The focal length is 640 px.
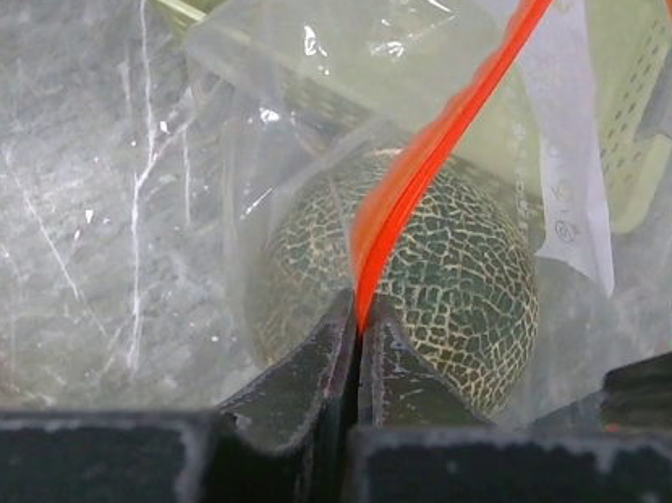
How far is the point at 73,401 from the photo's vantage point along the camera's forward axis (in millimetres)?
365

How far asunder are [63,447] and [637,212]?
42.3 centimetres

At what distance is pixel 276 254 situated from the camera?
0.232 m

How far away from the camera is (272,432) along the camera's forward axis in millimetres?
75

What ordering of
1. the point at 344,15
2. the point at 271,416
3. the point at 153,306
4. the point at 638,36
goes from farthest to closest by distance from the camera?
the point at 638,36 > the point at 153,306 > the point at 344,15 > the point at 271,416

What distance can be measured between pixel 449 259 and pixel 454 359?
34mm

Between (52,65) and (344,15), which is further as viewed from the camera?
(52,65)

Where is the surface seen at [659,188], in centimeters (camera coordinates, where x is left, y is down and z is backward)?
(-21.9, -4.3, -40.9)

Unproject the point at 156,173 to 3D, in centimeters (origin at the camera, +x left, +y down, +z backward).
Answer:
(10.5, -4.6, -38.4)

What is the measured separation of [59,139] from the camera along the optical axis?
1.252 feet

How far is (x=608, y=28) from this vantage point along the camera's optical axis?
16.44 inches

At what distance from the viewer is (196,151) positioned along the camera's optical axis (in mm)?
387

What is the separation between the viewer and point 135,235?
37.9cm

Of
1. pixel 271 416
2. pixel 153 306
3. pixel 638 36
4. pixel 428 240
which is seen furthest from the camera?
pixel 638 36

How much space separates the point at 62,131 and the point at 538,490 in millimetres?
399

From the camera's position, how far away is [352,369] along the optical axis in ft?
0.340

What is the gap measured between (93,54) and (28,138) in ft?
0.205

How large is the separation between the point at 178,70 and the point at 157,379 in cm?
18.4

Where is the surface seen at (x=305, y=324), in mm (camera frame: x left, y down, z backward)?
(10, 24, -217)

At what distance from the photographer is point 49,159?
0.380m

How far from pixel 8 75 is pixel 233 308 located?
19.2cm

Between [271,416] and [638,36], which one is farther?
[638,36]

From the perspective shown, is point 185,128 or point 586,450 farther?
point 185,128
